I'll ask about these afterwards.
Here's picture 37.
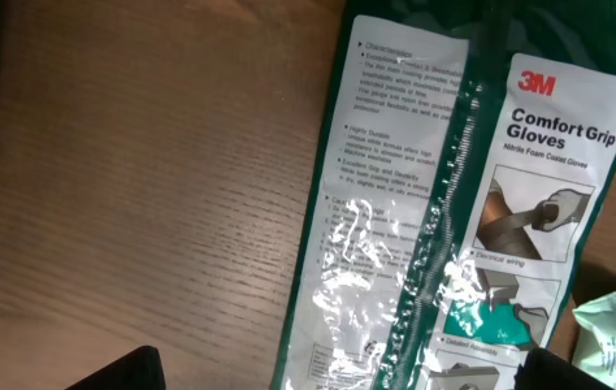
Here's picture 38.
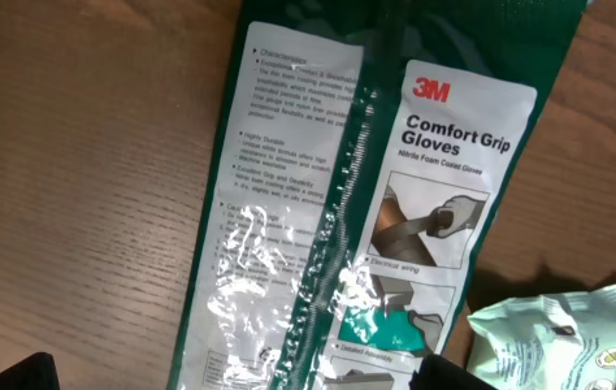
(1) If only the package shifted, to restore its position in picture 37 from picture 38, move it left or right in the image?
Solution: right
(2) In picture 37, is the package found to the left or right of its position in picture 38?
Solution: right
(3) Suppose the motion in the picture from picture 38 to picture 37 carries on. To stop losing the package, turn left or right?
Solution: right
